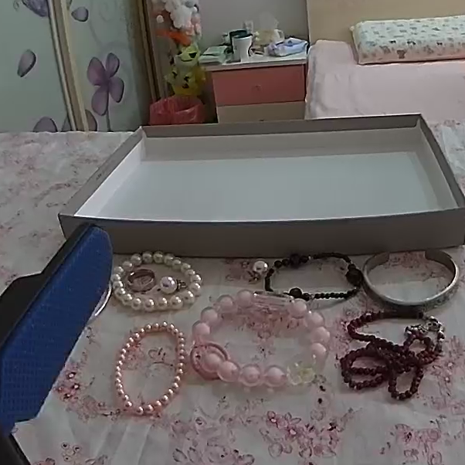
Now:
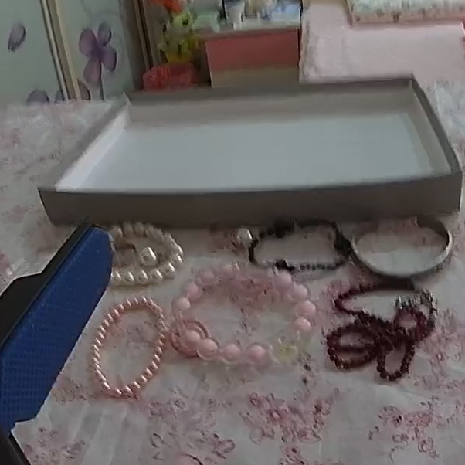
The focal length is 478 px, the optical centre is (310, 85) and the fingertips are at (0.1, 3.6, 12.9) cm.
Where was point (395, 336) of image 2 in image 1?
[405, 359]
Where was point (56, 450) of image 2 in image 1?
out of view
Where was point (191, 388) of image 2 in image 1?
[212, 408]
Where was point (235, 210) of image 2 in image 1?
[251, 241]
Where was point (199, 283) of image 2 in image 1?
[218, 309]
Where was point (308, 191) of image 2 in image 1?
[320, 223]
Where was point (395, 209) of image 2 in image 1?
[403, 243]
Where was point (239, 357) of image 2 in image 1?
[258, 379]
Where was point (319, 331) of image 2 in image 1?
[333, 355]
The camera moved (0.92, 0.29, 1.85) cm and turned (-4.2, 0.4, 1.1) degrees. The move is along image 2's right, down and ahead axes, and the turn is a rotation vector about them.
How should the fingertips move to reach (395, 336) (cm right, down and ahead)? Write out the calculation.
In image 1: (405, 359)
Lens distortion: too large to triangulate
Depth by eye ≈ 22.5 cm
Right of the camera ≈ 4.5 cm
Down from the camera ≈ 13.3 cm
Offset = (right, down, depth) - fingertips = (4.5, 13.3, 22.5) - (0.1, 3.6, 12.9) = (4.4, 9.7, 9.6) cm
Between the fingers? no
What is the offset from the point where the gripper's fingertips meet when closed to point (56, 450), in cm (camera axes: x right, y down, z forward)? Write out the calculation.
In image 1: out of view, so can't triangulate
Depth by eye ≈ 15.3 cm
Right of the camera ≈ -12.2 cm
Down from the camera ≈ 17.5 cm
Offset = (right, down, depth) - fingertips = (-12.2, 17.5, 15.3) - (0.1, 3.6, 12.9) = (-12.3, 13.9, 2.4) cm
Between the fingers? no
